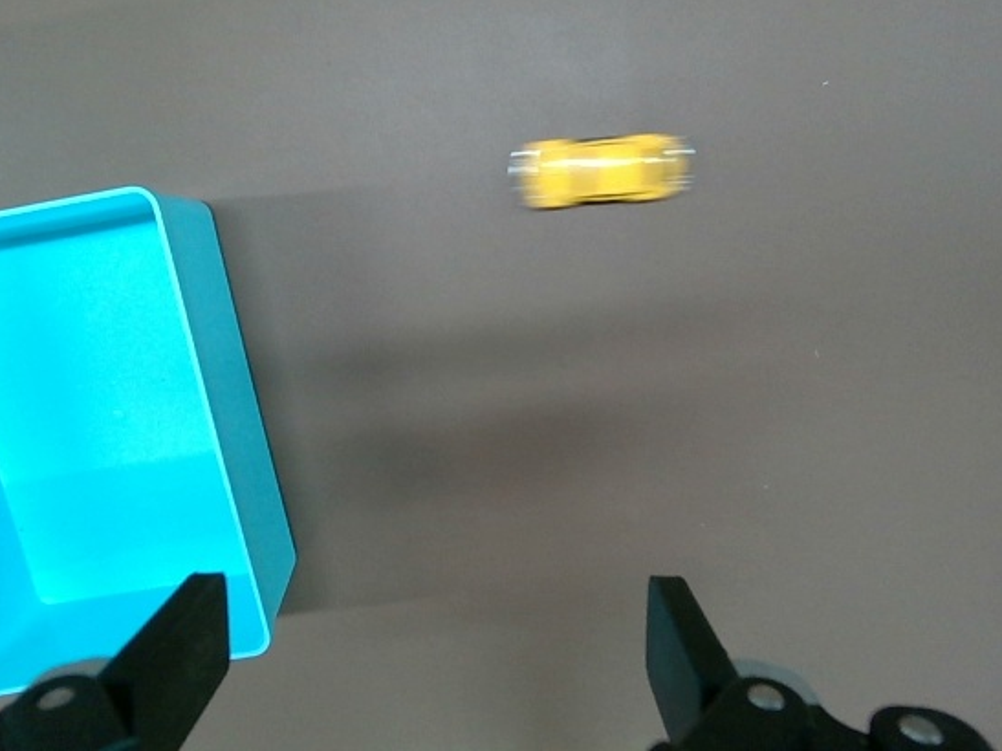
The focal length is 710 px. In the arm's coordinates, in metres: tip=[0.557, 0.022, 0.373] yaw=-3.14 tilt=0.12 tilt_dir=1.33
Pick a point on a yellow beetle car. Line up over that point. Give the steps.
Yellow beetle car: pixel (563, 173)
Where the gripper would land: (486, 297)
Offset right in the image ~ 0.057 m
Offset up in the image ~ 0.091 m
Image right, in the arm's axes = (cos(yaw), sin(yaw)) = (cos(-3.14), sin(-3.14)) = (-1.000, -0.002)
Image up, in the arm's axes = (-sin(yaw), cos(yaw)) = (0.002, -1.000)
Move = offset right * image right + offset up * image up = 0.057 * (-1.000, -0.002) + 0.091 * (0.002, -1.000) = (-0.057, -0.091) m
New position = tip + move = (0.557, 0.022) + (-0.057, -0.091) = (0.500, -0.069) m
Distance to move = sqrt((-0.057)**2 + (-0.091)**2) = 0.107 m
Already lined up (within 0.02 m)? 0.107 >= 0.02, so no
